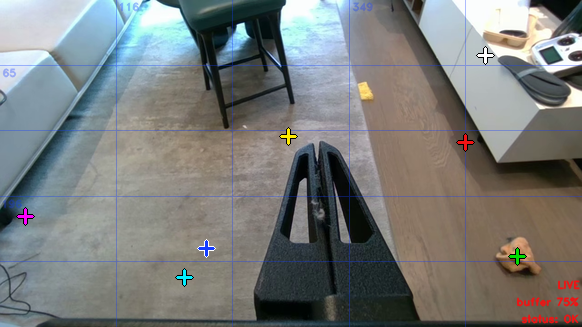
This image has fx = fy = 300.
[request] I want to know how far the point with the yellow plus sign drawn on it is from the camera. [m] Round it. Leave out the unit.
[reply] 1.5
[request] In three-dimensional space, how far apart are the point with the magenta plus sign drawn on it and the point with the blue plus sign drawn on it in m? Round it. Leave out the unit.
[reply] 0.9
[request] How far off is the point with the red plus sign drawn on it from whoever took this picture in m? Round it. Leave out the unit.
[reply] 1.4
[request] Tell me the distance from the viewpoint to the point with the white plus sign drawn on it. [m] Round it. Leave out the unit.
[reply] 1.2
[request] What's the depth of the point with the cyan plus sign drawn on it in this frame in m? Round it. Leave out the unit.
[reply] 1.1
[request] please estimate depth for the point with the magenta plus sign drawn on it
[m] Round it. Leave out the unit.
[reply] 1.3
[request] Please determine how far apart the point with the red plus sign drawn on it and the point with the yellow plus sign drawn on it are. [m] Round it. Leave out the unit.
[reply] 0.9
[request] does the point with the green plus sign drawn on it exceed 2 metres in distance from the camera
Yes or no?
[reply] No.
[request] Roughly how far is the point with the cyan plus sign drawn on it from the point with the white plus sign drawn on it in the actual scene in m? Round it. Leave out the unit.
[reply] 1.5
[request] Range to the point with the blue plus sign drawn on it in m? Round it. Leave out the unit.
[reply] 1.2
